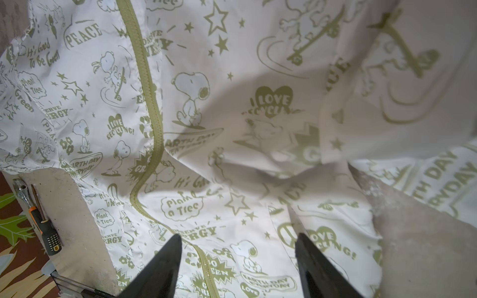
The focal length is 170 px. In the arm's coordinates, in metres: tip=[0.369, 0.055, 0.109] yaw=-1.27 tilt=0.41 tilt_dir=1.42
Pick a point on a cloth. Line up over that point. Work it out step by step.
Cloth: pixel (204, 110)
Where the gripper would land: (270, 173)
Error right in the image ≈ -0.070 m
Error up in the image ≈ 0.061 m
Image right, in the arm's axes = (cos(yaw), sin(yaw)) = (cos(-1.27), sin(-1.27)) = (0.296, -0.955)
Image up, in the arm's axes = (-sin(yaw), cos(yaw)) = (0.955, 0.296)
Move = error right × image right + error up × image up = -0.070 × (0.296, -0.955) + 0.061 × (0.955, 0.296) = (0.038, 0.085) m
Target = tip + move = (0.369, 0.055) + (0.038, 0.085) = (0.407, 0.140) m
Length of the move = √(0.038² + 0.085²) = 0.093 m
Already lined up (within 0.02 m)? 0.093 ≥ 0.02, so no
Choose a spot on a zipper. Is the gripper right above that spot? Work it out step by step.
Zipper: pixel (154, 121)
Where the gripper would land: (270, 173)
Error right in the image ≈ -0.156 m
Error up in the image ≈ 0.043 m
Image right, in the arm's axes = (cos(yaw), sin(yaw)) = (cos(-1.27), sin(-1.27)) = (0.296, -0.955)
Image up, in the arm's axes = (-sin(yaw), cos(yaw)) = (0.955, 0.296)
Move = error right × image right + error up × image up = -0.156 × (0.296, -0.955) + 0.043 × (0.955, 0.296) = (-0.005, 0.162) m
Target = tip + move = (0.369, 0.055) + (-0.005, 0.162) = (0.364, 0.217) m
Length of the move = √((-0.005)² + 0.162²) = 0.162 m
Lined up (within 0.02 m)? 0.162 ≥ 0.02, so no
